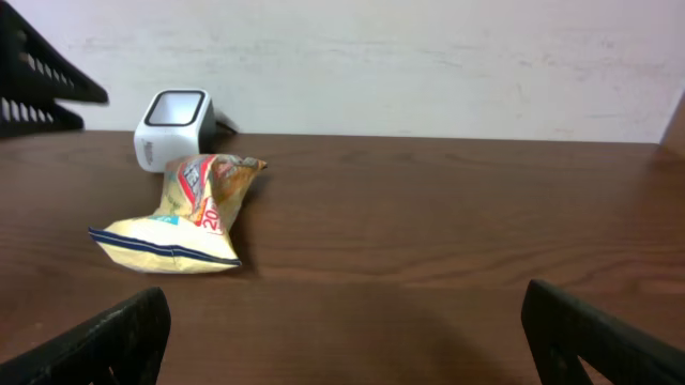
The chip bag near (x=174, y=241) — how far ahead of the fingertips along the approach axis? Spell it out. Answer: Seventeen centimetres.
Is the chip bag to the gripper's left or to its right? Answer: Left.
